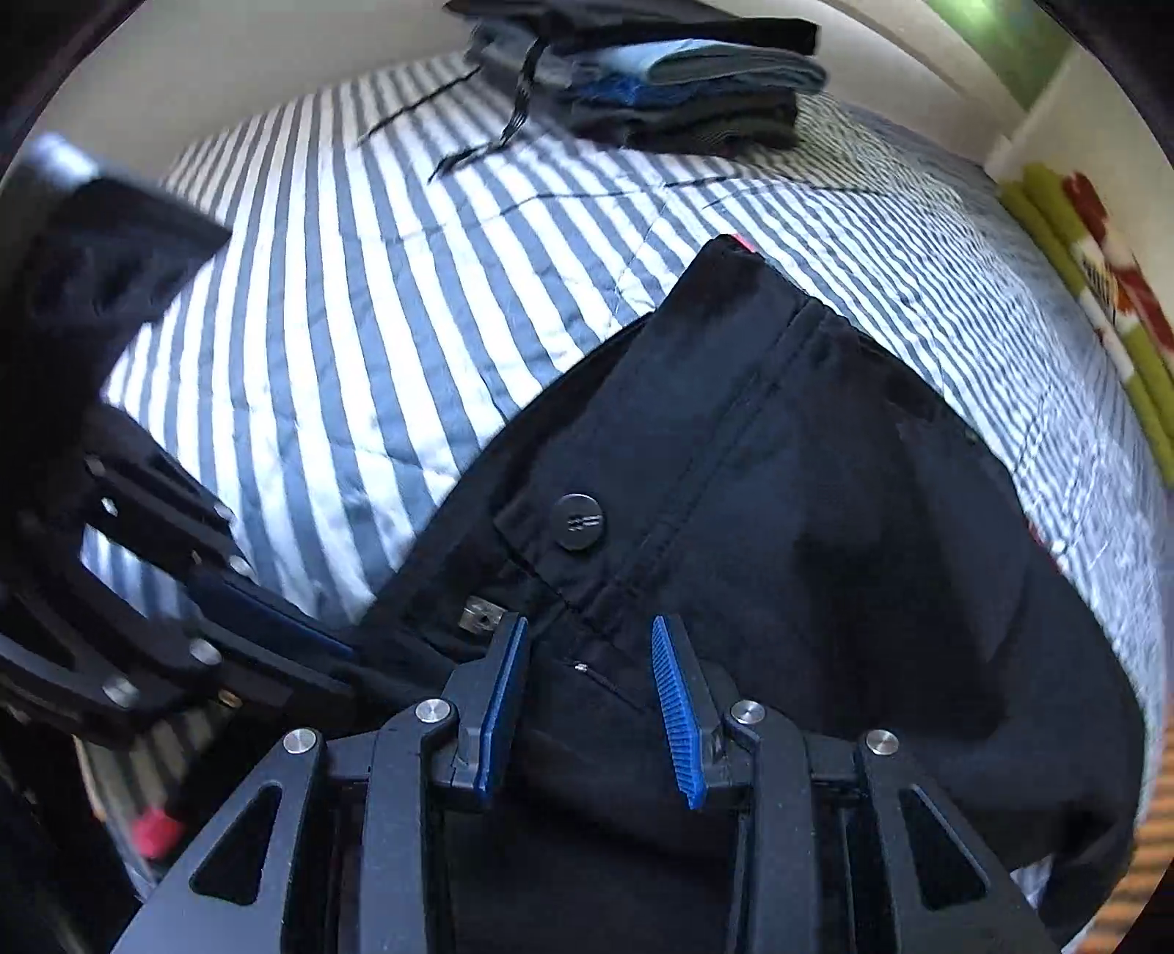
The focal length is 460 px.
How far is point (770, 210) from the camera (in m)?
0.251
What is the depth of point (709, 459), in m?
0.145
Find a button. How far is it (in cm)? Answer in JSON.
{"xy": [580, 521], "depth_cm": 13.9}
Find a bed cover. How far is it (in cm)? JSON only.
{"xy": [403, 330], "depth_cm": 17.0}
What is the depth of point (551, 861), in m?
0.108
